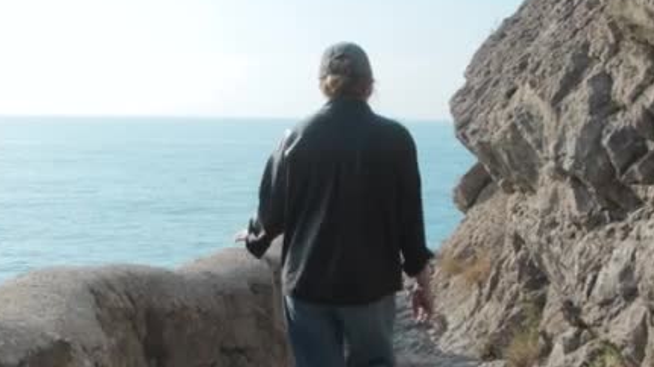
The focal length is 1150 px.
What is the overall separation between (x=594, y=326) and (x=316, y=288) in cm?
388

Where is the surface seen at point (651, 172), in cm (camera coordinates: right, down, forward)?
(228, -8, 808)

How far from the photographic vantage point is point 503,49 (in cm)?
1264

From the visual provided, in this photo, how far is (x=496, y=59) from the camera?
41.3 ft

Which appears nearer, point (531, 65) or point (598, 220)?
point (598, 220)

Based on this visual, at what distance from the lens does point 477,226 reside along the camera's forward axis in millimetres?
14959

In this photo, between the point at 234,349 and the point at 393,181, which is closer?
the point at 393,181

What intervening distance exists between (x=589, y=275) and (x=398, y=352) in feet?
14.7

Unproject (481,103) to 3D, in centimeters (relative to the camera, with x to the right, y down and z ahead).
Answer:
(162, -83, 1201)

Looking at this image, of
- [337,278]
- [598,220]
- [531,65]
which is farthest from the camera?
[531,65]

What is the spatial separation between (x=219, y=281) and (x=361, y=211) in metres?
2.27

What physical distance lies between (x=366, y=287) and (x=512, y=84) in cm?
630

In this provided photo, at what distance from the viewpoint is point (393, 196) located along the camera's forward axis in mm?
5480

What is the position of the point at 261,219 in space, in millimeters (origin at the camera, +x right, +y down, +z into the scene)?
(-326, 178, 5740)

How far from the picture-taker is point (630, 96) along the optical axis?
8388 millimetres

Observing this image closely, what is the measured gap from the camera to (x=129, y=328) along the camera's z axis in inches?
249

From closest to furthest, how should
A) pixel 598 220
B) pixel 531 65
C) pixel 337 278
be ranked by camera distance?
pixel 337 278 → pixel 598 220 → pixel 531 65

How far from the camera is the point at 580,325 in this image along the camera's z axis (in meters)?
9.48

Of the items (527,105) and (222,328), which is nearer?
(222,328)

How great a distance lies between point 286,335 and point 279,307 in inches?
8.4

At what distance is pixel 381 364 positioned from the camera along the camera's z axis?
18.6ft

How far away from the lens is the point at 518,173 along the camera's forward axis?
35.9ft

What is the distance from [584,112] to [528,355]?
2.89 metres
